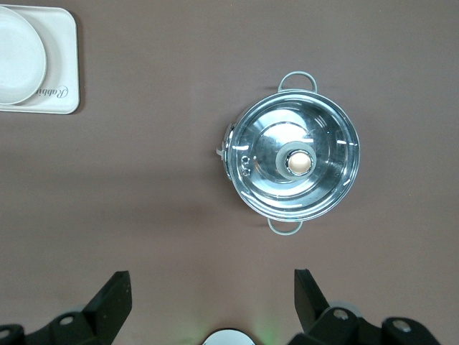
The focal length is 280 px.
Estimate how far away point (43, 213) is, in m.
0.672
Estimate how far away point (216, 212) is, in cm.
66.5
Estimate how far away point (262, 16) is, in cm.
58.8
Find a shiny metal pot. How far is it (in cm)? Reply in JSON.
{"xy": [289, 152], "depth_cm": 46.3}
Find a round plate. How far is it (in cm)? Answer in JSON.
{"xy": [23, 55], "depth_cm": 60.7}
